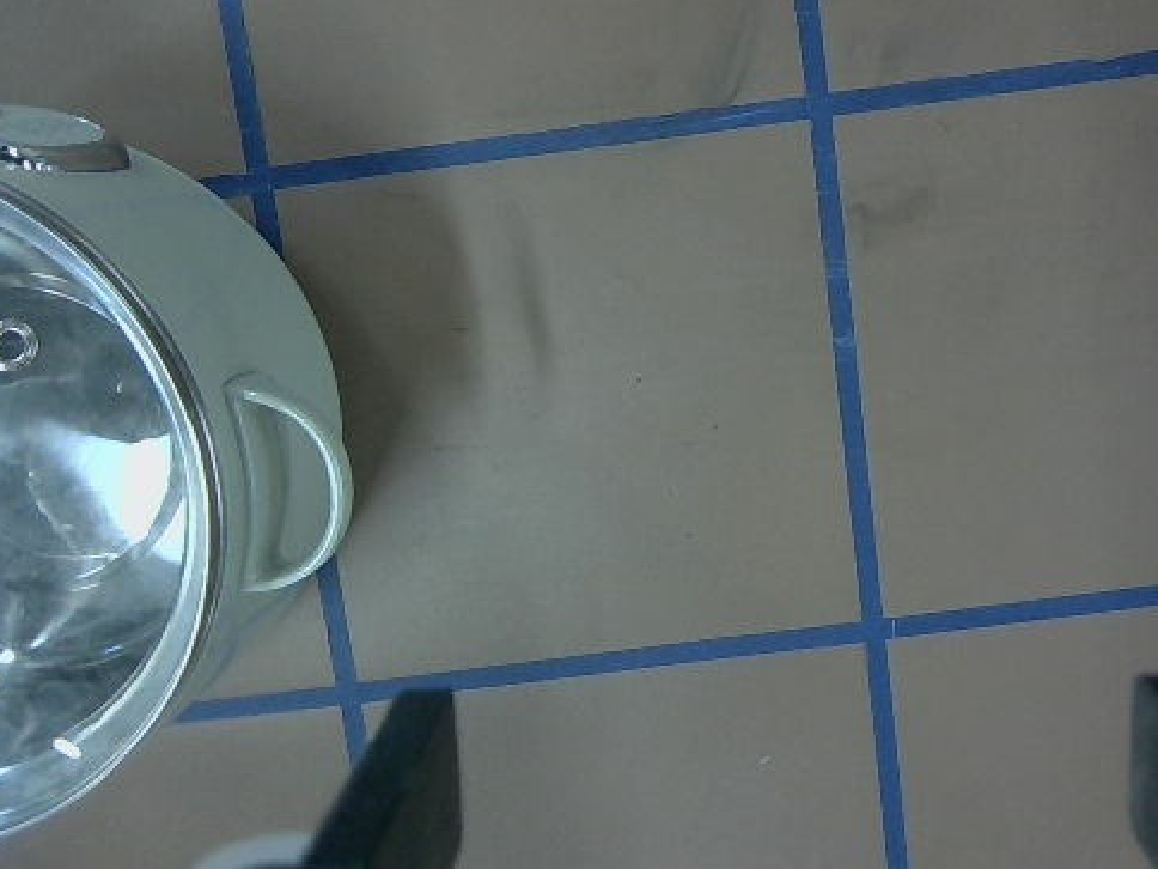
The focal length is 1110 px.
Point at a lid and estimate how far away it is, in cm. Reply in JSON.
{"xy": [68, 448], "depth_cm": 43.4}
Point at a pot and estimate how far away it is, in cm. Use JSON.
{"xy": [142, 484], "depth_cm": 43.9}
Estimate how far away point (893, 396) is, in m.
0.491
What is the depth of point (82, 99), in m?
0.472
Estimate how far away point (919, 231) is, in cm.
48.0
